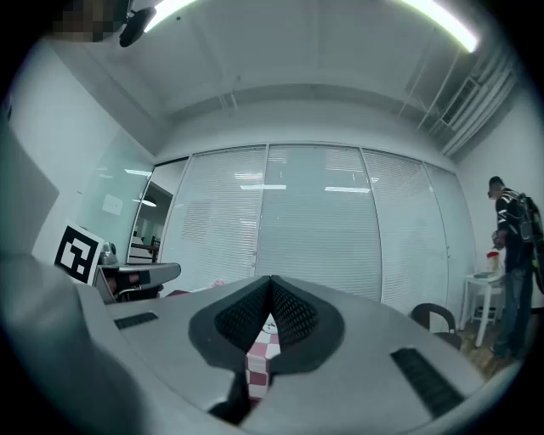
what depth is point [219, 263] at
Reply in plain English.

Depth: 1.035 m.

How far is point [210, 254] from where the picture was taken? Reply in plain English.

It's roughly 1.071 m from the lens.

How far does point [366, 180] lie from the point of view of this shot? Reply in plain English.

I'd say 1.076 m.

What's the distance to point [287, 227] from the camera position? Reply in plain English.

Roughly 1.060 m from the viewpoint.

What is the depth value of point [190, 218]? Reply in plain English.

Approximately 1.212 m.

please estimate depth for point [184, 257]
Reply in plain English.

Roughly 1.090 m.

